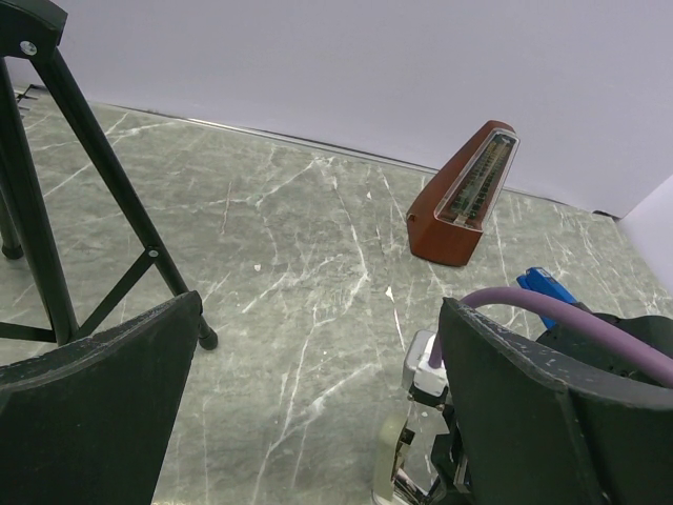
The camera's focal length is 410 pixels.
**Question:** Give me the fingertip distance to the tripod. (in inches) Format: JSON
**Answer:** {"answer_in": 6.7}

